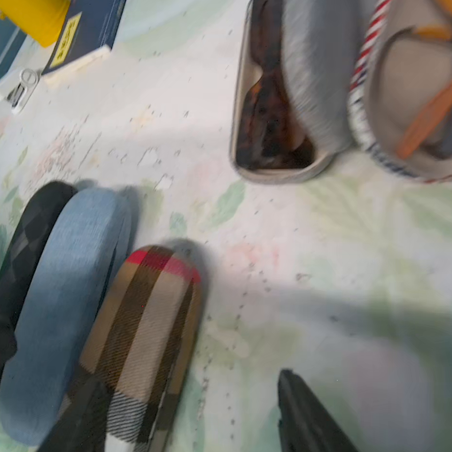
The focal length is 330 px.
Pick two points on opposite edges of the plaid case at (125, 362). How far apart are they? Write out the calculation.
True size ≈ 6.0 cm
Edge pixels: (83, 349), (184, 380)
Size in the image = √((184 - 83)² + (380 - 349)²) = 106 px
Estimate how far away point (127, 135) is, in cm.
31.8
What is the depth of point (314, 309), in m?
0.16
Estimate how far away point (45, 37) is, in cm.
54.4
